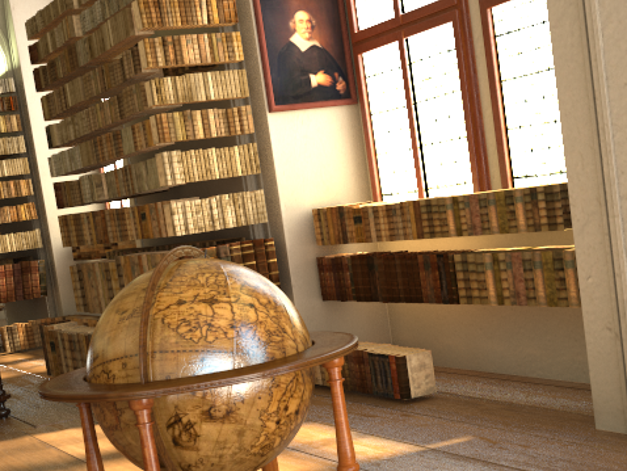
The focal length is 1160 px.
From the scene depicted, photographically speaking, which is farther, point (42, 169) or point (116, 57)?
point (42, 169)

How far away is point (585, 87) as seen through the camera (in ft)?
21.0

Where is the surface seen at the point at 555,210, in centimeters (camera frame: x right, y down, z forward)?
(150, -15, 718)

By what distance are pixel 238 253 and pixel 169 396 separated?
5584mm

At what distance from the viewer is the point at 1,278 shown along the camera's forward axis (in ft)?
55.0

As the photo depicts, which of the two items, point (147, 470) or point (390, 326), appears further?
point (390, 326)

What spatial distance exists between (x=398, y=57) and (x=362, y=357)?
2584mm

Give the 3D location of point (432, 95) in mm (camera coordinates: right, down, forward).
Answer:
(948, -1110, 9364)

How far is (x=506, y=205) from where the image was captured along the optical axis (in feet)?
25.0

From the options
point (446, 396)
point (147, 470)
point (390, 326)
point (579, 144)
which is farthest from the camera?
point (390, 326)

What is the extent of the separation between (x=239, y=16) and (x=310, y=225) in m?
1.88

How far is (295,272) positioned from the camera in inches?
398

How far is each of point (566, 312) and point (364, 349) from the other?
5.14ft

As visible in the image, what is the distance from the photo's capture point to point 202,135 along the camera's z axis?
9.78 metres

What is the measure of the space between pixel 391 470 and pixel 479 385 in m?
2.42

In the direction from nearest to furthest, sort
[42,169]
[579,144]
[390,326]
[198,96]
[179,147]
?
[579,144], [198,96], [390,326], [179,147], [42,169]

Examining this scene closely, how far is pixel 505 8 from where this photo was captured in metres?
8.38

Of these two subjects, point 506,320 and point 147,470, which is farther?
point 506,320

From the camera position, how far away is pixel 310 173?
1021 cm

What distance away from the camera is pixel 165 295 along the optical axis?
4374mm

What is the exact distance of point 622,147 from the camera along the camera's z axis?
6.07 meters

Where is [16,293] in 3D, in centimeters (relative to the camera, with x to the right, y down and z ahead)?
(-424, 84, 1684)

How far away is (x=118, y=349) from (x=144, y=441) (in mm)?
390
